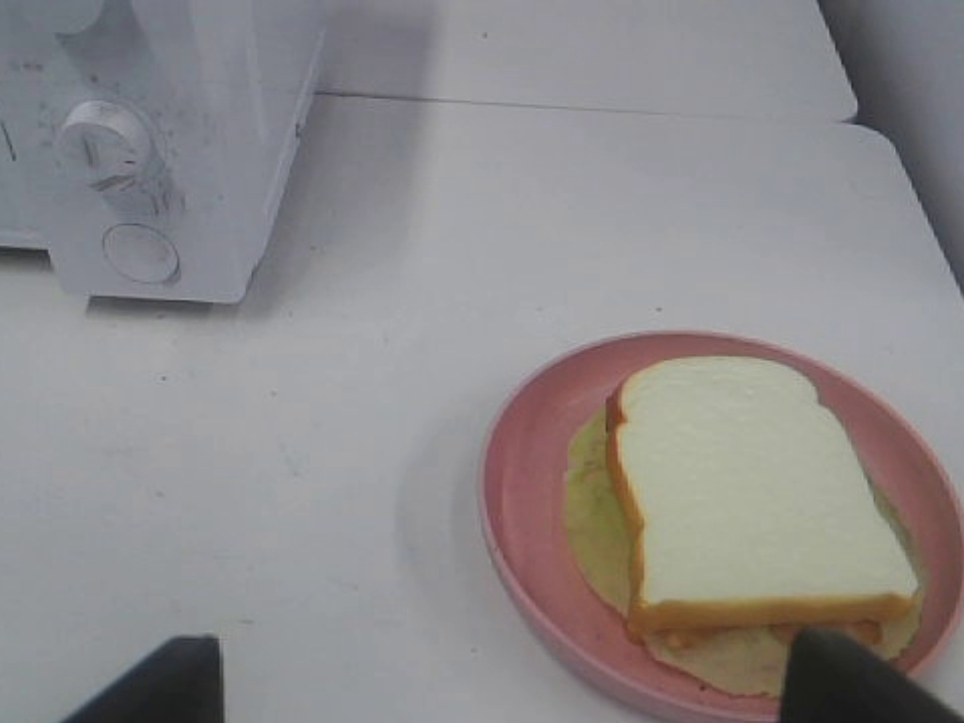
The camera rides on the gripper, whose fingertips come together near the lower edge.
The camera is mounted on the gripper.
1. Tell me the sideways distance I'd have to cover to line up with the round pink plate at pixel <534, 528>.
2.0 cm to the right.
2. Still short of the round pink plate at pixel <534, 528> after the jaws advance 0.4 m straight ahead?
No.
